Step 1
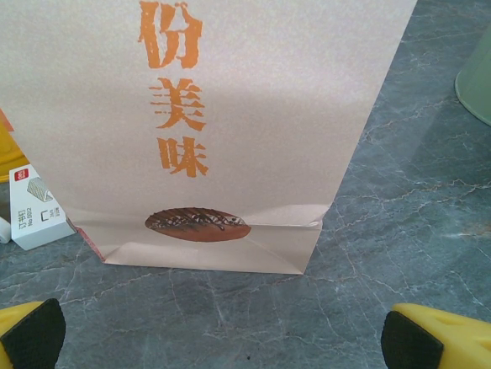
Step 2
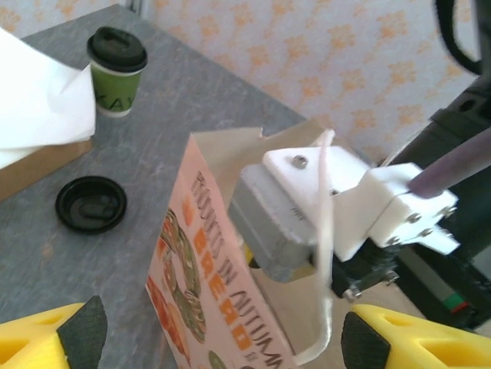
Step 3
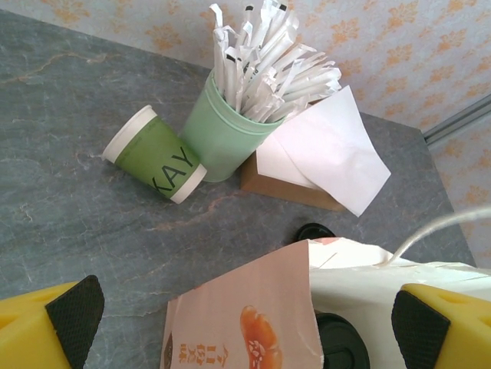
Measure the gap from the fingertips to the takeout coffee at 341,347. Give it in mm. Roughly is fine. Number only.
268

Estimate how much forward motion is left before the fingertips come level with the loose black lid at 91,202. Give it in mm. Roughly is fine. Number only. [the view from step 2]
332

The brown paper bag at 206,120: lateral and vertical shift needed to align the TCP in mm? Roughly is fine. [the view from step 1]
left by 5; up by 51

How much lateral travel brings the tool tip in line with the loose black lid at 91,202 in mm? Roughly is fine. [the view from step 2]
left by 180

